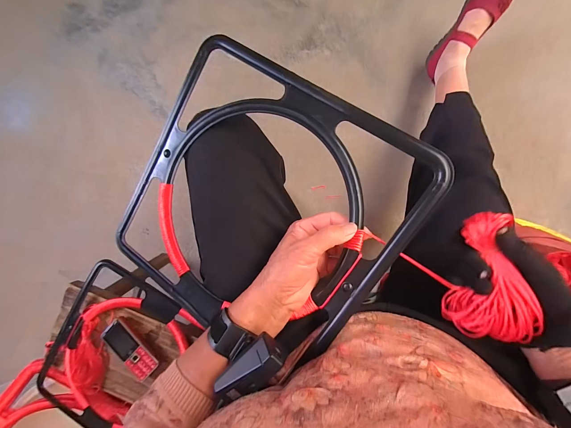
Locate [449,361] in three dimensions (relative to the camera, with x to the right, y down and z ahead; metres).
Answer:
(0.155, 0.140, 0.249)

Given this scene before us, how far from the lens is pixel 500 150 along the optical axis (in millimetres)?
747

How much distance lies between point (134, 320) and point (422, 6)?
3.687ft

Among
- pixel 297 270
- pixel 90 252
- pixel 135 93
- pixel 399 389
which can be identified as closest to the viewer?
pixel 399 389

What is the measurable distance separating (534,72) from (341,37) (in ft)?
1.806

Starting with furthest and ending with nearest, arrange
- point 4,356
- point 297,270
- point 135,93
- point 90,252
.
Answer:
point 4,356, point 90,252, point 135,93, point 297,270

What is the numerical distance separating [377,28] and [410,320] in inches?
33.44

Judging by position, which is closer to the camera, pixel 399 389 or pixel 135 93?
pixel 399 389

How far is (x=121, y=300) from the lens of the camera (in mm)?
546

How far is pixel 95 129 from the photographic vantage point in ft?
3.070

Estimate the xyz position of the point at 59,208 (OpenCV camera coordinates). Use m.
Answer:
(-0.957, -0.022, 1.114)

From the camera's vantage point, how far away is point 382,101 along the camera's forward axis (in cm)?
80.9

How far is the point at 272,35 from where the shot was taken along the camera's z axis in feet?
2.789

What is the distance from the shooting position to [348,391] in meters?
0.211

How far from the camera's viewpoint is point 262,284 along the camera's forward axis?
0.278 m

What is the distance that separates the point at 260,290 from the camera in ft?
0.913

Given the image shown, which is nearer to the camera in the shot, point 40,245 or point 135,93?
point 135,93

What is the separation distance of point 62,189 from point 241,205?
1.081 meters

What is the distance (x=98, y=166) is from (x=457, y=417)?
46.88 inches

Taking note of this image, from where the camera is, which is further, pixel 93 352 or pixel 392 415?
pixel 93 352

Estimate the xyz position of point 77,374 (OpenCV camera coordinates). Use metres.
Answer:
(-0.436, 0.337, 0.553)

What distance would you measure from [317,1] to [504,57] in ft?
1.850

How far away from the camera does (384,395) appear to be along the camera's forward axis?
201 mm
